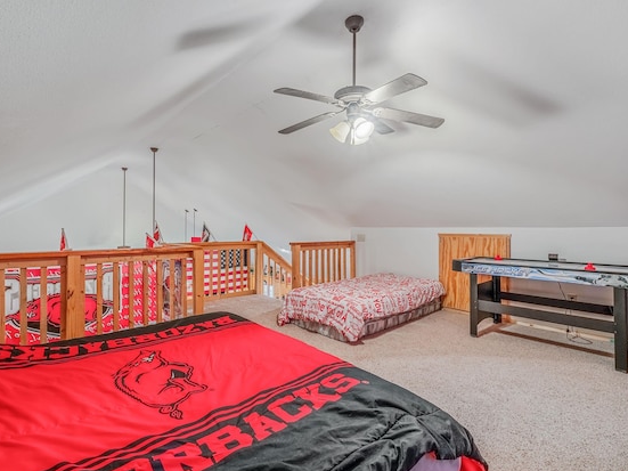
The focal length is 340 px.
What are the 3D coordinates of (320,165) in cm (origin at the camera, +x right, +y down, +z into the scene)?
(8, -90, 442)

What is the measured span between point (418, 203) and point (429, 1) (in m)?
2.66

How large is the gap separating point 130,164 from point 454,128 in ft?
19.4

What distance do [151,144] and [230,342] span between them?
442 cm

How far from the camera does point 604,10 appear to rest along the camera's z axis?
189 centimetres

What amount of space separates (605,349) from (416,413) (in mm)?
3148

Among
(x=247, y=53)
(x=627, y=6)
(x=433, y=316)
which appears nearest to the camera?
(x=627, y=6)

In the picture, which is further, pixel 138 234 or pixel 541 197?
pixel 138 234

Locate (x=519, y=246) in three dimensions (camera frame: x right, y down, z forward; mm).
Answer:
(2478, 136, 4226)

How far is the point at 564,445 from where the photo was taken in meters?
1.87

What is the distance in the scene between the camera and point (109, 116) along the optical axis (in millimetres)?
2548

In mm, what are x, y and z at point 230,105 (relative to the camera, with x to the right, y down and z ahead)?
(-904, -1409, 3660)

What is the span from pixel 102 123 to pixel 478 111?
302cm

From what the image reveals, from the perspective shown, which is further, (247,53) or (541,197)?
(541,197)

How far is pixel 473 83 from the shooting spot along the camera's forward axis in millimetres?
2581

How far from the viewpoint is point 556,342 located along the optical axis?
11.4 feet

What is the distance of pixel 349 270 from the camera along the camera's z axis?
600 centimetres

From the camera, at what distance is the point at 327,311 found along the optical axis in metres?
3.60

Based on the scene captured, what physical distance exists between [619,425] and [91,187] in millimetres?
8948

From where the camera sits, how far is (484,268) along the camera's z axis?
353 cm

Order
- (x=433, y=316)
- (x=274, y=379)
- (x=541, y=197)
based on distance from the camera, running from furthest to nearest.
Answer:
(x=433, y=316) → (x=541, y=197) → (x=274, y=379)

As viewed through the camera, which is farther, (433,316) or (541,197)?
(433,316)

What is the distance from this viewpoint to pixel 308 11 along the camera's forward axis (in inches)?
82.8
